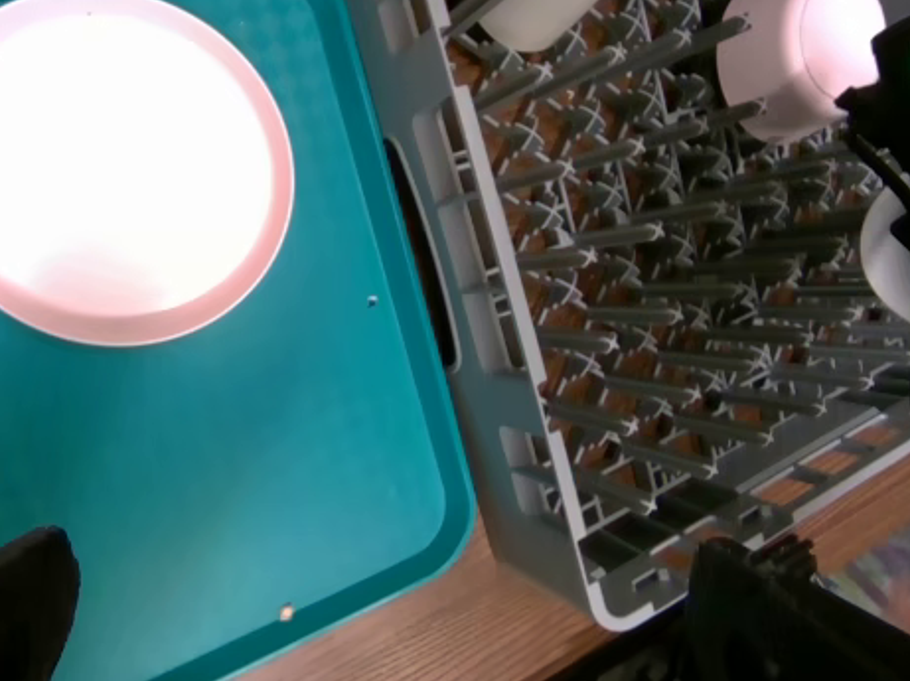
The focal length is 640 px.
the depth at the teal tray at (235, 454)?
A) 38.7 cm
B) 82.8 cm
A
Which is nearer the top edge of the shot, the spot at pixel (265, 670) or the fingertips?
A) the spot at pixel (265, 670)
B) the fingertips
B
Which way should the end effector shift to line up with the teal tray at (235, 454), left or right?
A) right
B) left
B
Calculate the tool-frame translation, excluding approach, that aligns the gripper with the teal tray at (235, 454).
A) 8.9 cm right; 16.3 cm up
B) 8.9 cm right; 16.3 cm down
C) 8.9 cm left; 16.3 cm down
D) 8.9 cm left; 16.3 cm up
C
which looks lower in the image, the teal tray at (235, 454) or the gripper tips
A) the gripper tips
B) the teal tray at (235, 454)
A
